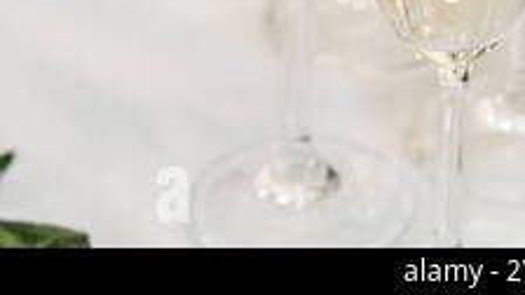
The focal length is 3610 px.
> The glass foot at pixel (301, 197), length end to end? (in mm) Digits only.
68
